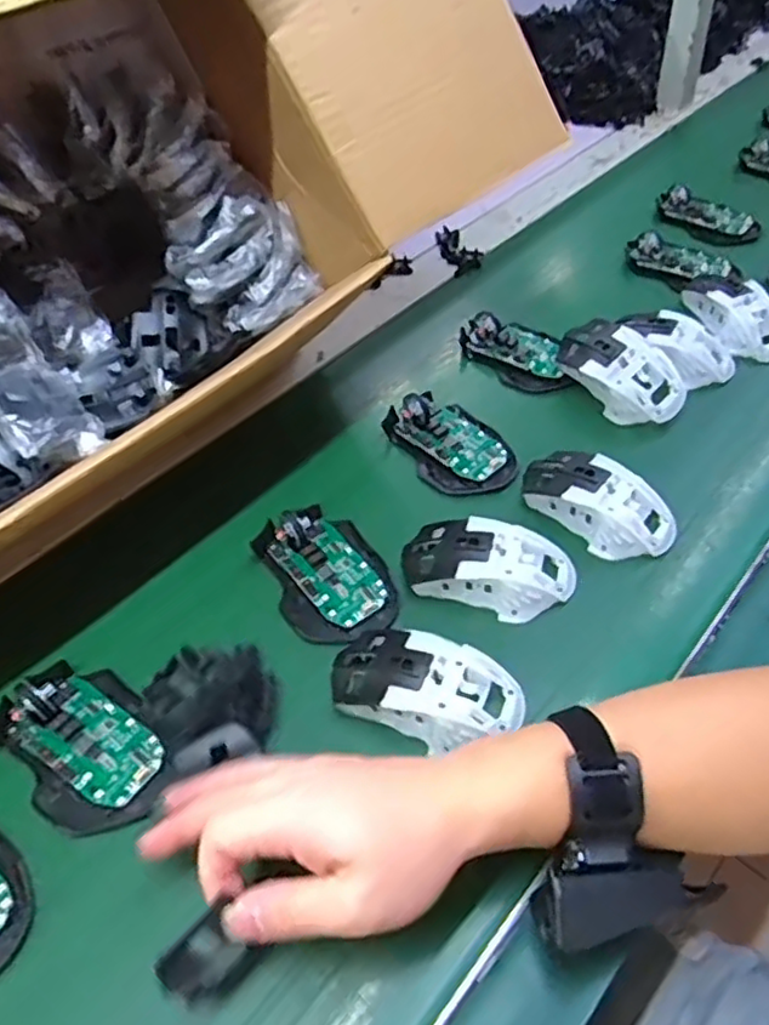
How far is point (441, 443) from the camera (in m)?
0.572
